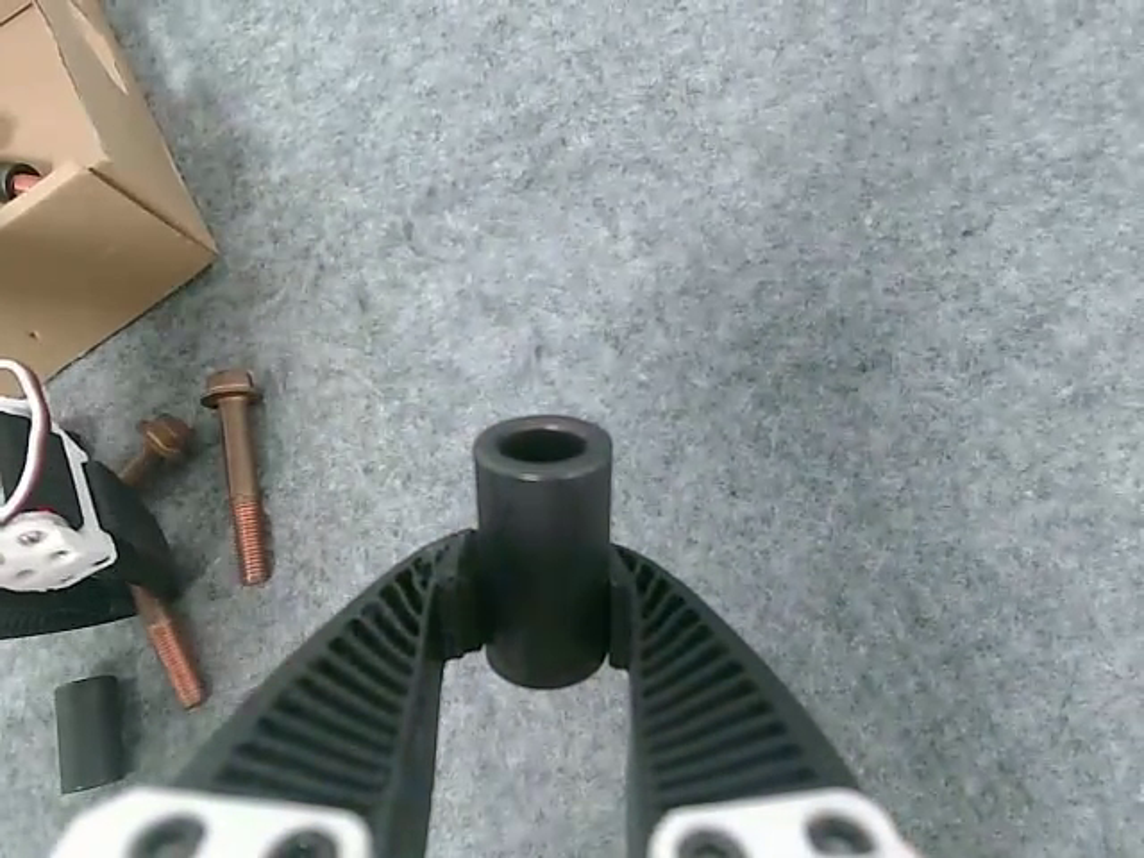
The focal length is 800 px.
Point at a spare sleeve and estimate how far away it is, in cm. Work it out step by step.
Position in the image: (90, 730)
Endpoints: (86, 679), (95, 787)
Size in pixels = sqrt((95 - 86)^2 + (787 - 679)^2) = 108 px
Actual size ≈ 3.4 cm
Distance = focal length * actual size / size in pixels = 800 * 3.4 / 108 = 25.2 cm
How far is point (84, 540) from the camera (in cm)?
21.9
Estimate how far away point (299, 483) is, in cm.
28.4
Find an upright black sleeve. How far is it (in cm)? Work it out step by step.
Position in the image: (540, 538)
Endpoints: (542, 415), (542, 689)
Size in pixels = 689 - 415 = 274 px
Actual size ≈ 4.3 cm
Distance = focal length * actual size / size in pixels = 800 * 4.3 / 274 = 12.6 cm
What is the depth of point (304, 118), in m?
0.324
